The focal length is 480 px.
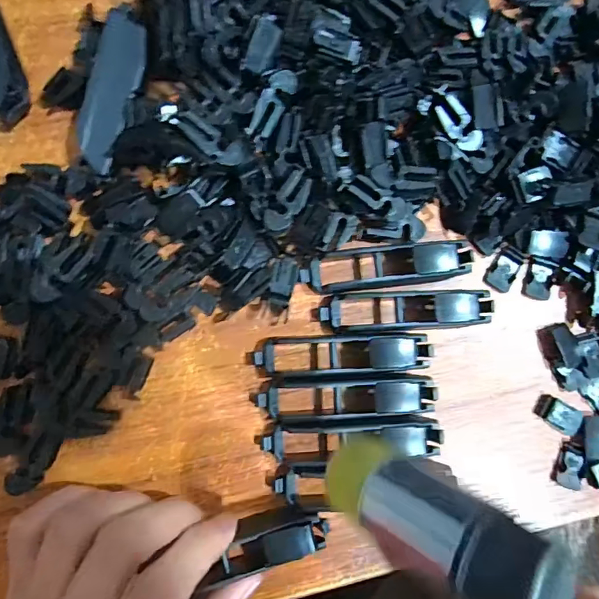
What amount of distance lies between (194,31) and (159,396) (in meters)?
0.149

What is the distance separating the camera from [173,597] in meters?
0.157

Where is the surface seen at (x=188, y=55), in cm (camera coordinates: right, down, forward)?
(-4.4, -9.6, 19.1)

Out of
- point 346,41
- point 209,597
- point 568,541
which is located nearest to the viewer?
point 209,597

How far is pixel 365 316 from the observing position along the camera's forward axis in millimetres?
215

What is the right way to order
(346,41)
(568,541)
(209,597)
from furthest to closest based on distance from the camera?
(568,541)
(346,41)
(209,597)

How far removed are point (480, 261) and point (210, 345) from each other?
13.0 cm

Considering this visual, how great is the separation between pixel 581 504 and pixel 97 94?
27.4 centimetres

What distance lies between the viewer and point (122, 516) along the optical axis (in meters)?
0.168

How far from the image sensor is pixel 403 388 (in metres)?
0.200

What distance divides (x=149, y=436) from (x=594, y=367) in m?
0.203

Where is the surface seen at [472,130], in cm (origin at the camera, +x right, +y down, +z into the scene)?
(7.4, -7.2, 20.5)

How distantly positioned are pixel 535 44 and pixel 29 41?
0.743 ft

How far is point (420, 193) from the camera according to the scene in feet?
0.663

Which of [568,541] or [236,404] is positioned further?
[568,541]

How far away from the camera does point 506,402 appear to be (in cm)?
21.9

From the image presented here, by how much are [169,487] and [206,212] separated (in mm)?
116

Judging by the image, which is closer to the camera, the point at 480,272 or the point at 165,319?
the point at 165,319

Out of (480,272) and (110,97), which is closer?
(110,97)

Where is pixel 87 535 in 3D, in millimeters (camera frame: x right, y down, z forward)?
(-71, 78, 159)

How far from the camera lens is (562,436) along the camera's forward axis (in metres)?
0.220

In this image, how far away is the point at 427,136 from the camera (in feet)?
0.685

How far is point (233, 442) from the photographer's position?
8.12 inches
